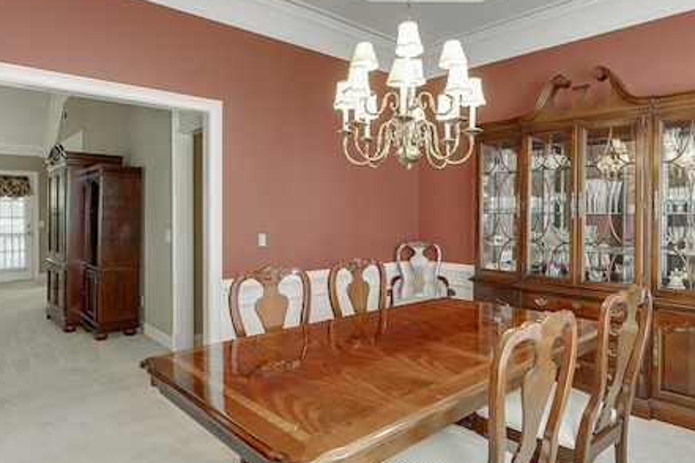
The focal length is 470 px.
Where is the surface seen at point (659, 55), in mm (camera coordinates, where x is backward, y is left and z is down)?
(-3042, -2211, -1245)

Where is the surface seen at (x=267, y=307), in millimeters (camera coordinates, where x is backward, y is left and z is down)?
(-2560, 414, 404)

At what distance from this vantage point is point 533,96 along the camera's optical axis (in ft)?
12.5

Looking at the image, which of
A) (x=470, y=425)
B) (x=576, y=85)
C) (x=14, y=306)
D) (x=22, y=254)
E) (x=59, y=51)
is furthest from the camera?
(x=22, y=254)

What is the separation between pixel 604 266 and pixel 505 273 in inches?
30.0

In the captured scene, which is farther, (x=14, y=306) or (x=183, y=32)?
(x=14, y=306)

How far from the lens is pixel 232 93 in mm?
3547

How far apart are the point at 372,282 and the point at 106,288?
285 cm

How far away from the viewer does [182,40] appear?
10.9ft

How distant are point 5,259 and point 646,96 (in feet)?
36.7

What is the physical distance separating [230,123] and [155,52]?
25.9 inches

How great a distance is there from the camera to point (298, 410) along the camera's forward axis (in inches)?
56.8

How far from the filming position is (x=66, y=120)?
8416mm

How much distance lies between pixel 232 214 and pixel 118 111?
3.45m

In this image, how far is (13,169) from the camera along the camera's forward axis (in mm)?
9906

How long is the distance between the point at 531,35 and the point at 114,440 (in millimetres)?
4176

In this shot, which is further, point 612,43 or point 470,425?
point 612,43

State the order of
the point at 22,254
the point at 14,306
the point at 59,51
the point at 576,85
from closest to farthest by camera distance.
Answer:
1. the point at 59,51
2. the point at 576,85
3. the point at 14,306
4. the point at 22,254

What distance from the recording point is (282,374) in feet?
5.78

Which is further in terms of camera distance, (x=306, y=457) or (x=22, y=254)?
(x=22, y=254)

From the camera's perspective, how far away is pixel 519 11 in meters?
3.61

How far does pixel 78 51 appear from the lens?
296cm

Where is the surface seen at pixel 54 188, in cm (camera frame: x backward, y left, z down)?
(-644, 374, -57)
